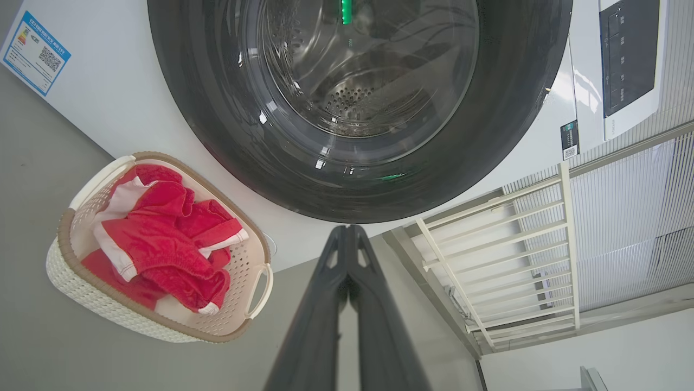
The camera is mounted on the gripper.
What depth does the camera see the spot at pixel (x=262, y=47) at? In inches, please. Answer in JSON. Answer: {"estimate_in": 14.5}
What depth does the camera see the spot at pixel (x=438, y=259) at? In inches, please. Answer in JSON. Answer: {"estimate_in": 80.3}
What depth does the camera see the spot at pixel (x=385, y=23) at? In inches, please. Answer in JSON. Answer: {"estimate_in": 13.4}
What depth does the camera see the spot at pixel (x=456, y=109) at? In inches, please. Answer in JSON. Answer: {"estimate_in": 14.6}
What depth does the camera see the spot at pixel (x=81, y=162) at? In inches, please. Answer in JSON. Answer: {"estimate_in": 17.0}
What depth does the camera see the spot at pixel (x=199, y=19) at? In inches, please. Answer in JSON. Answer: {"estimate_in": 11.7}
